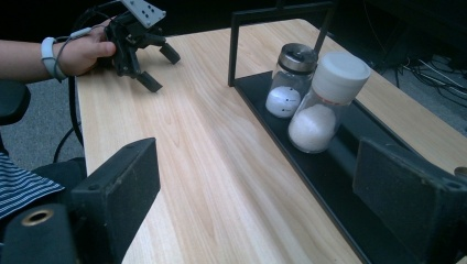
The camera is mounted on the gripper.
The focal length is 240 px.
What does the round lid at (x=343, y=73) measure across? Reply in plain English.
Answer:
The true width of the round lid at (x=343, y=73) is 5.3cm.
